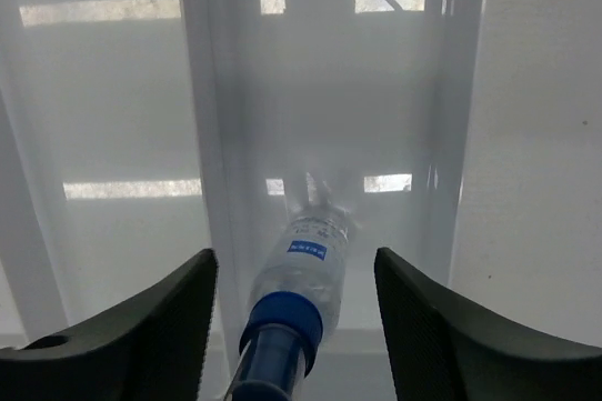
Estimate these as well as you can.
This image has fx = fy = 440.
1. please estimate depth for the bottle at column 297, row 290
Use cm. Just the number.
14.9
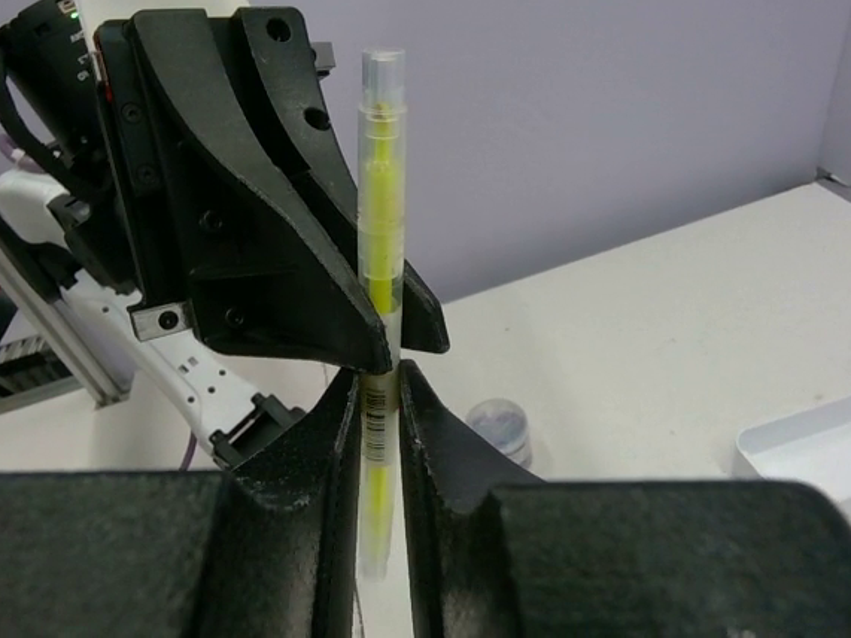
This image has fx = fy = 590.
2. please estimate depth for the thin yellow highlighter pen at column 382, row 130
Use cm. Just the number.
10.9
